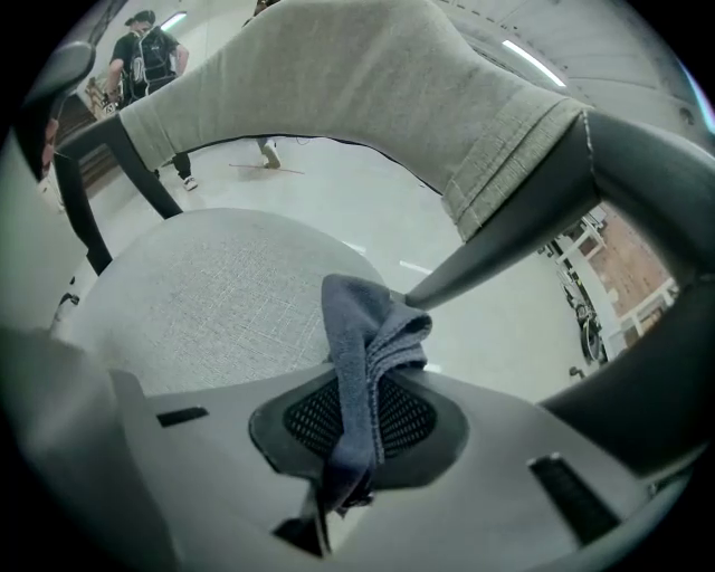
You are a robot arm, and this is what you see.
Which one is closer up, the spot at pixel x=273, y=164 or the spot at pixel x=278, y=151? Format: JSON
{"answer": "spot at pixel x=273, y=164"}

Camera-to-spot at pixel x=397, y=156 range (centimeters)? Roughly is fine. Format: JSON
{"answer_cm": 17}

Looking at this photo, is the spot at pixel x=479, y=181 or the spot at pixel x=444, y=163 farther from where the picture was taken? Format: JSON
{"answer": "spot at pixel x=444, y=163"}

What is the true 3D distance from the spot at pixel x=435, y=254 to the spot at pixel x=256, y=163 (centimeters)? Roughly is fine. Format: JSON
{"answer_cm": 187}

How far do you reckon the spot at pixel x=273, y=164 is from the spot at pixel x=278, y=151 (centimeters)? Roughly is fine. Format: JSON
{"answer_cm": 54}

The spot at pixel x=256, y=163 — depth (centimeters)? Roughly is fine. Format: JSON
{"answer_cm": 132}

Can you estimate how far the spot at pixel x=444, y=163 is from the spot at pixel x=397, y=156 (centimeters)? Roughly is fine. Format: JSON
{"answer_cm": 7}

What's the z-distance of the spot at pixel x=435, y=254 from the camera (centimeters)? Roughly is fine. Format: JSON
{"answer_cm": 96}

